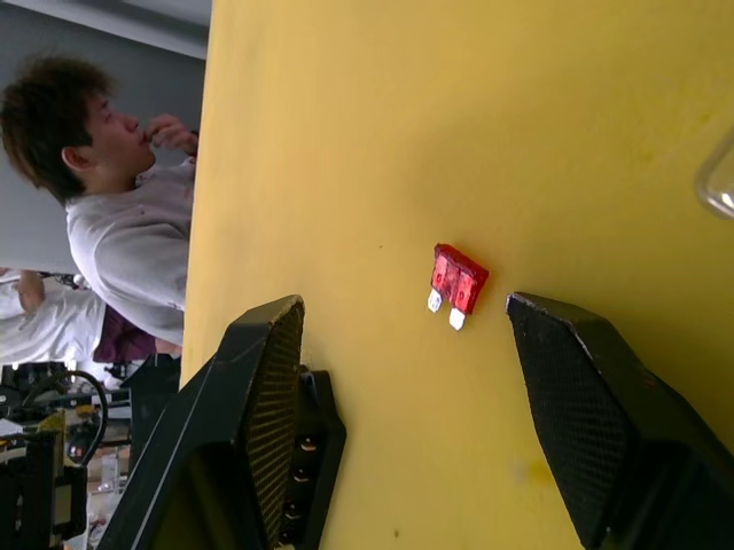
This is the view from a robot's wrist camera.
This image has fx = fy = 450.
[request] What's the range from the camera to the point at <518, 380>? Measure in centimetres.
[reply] 9.6 cm
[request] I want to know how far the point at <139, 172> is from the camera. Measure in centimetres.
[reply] 96.3 cm
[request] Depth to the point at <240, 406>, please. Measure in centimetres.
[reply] 6.2 cm
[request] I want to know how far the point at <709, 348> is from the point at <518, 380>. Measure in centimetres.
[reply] 3.7 cm
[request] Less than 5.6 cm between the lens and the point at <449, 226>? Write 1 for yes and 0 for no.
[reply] 0
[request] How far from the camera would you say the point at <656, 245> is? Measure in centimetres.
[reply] 7.3 cm
